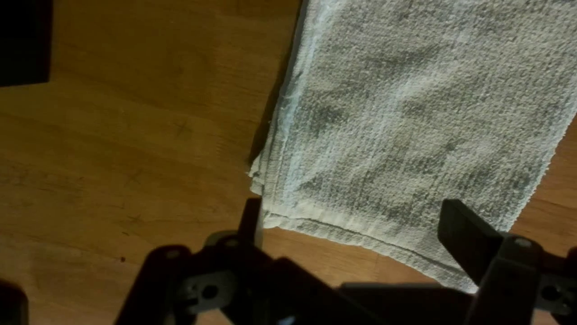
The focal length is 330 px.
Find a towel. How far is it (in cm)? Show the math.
Location: (423, 115)
Opposite edges: (287, 72), (551, 156)
Apparent size = sqrt((551 - 287)**2 + (156 - 72)**2) = 277 px
Actual size ~ 19.3 cm
Depth = focal length * actual size / apparent size = 330 * 19.3 / 277 = 23.0 cm
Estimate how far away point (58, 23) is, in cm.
24.7
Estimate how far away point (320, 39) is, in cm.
22.2
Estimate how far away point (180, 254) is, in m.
0.106
